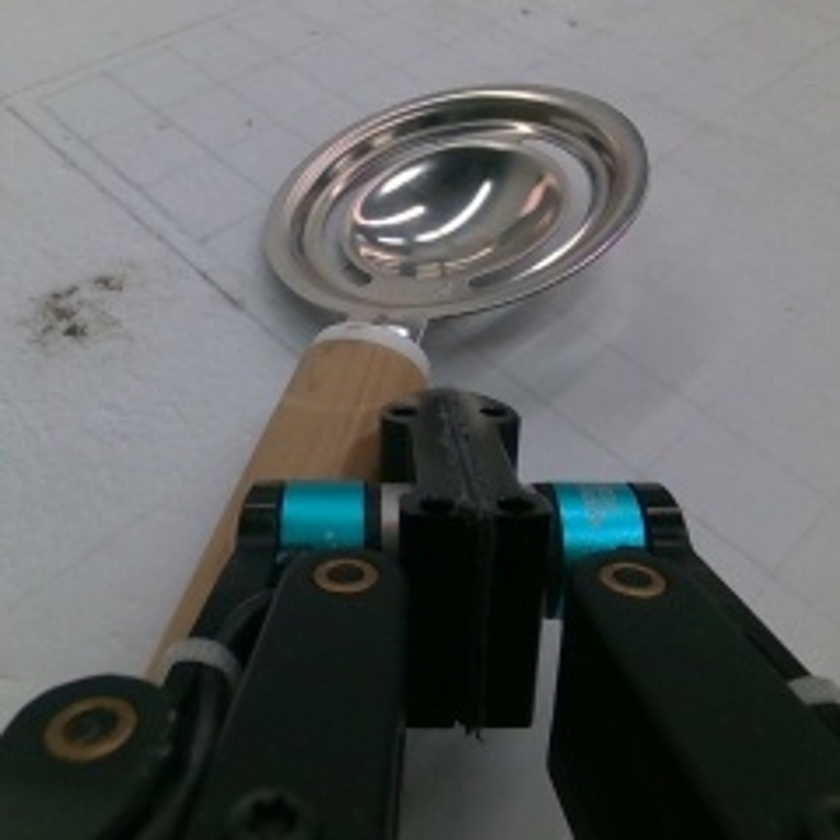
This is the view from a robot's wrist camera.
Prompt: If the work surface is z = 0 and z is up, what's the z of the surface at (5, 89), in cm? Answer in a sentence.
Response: The surface at (5, 89) is 0.0 centimeters above the work surface.

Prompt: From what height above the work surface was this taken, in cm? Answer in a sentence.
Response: The lens's height over the work surface is 10.4 centimeters.

